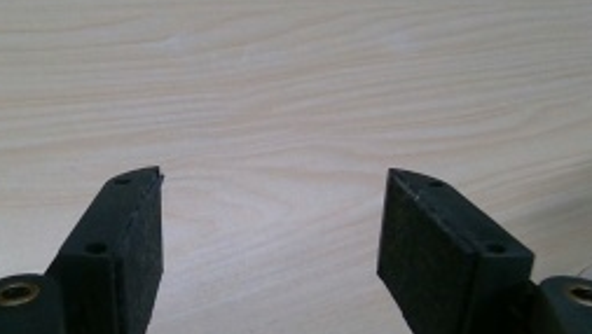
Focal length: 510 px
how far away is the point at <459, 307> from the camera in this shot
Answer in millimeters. About 83 mm
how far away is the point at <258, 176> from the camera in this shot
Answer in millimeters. About 237 mm
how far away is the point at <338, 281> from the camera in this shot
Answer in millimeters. About 213 mm
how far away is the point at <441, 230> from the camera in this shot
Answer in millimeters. About 90 mm
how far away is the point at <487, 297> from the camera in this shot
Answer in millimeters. About 82 mm
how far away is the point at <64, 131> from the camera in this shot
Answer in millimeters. About 220 mm
